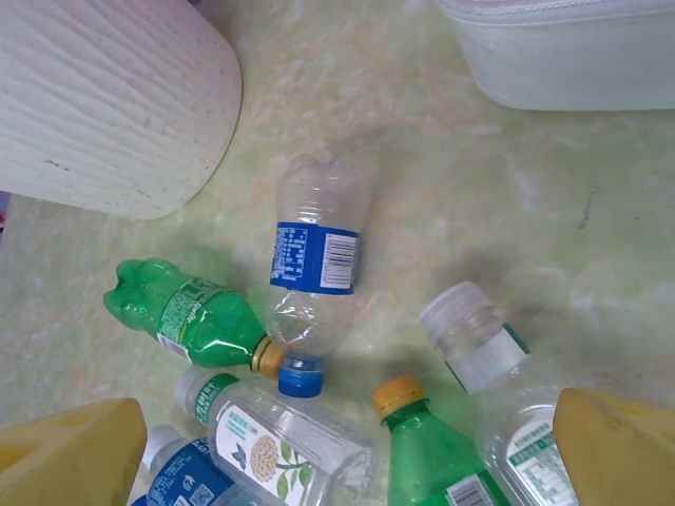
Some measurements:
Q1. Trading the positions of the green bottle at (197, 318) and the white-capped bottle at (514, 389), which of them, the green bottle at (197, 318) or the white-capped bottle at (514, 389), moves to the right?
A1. the green bottle

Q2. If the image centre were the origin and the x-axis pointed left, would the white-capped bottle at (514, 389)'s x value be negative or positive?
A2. negative

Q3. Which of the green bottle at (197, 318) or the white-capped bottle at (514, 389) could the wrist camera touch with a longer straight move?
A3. the green bottle

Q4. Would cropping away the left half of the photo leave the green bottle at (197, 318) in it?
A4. no

